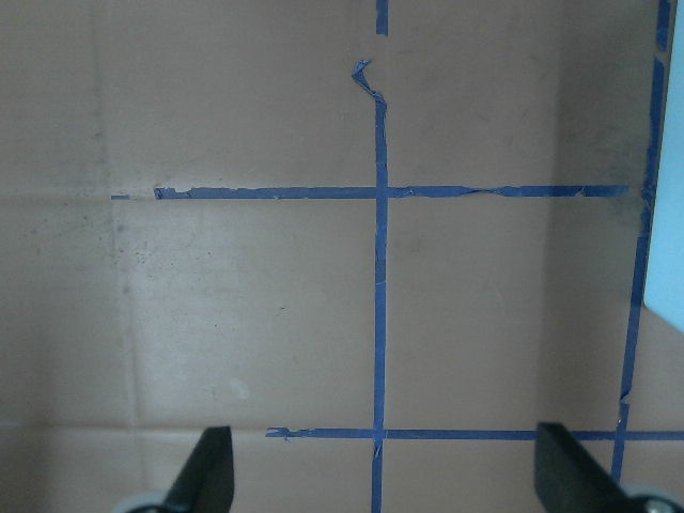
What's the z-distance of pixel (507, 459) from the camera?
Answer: Around 49.7 cm.
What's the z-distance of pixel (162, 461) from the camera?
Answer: Around 51.2 cm.
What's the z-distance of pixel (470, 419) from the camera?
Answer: Around 49.0 cm.
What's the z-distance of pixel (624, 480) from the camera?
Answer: Around 49.7 cm.
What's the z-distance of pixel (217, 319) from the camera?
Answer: Around 47.9 cm.
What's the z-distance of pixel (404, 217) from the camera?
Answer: Around 45.3 cm.
